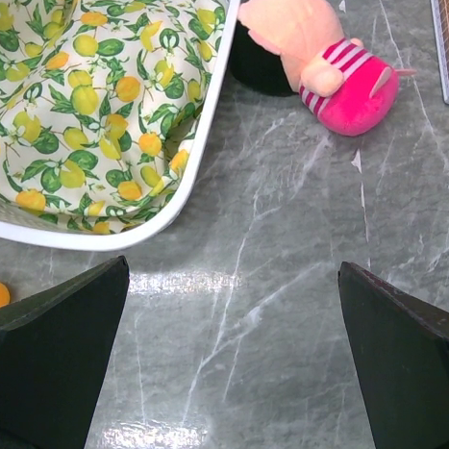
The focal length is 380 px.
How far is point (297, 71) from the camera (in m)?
0.349
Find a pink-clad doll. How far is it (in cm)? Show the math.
Position in the image: (346, 85)
Endpoints: (289, 84), (343, 30)
Size in pixels = sqrt((343 - 289)^2 + (84 - 30)^2) = 76 px
True size ≈ 6.9 cm
Depth = focal length * true size / size in pixels = 380 * 6.9 / 76 = 34.5 cm
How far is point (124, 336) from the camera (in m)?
0.352
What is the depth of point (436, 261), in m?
0.364
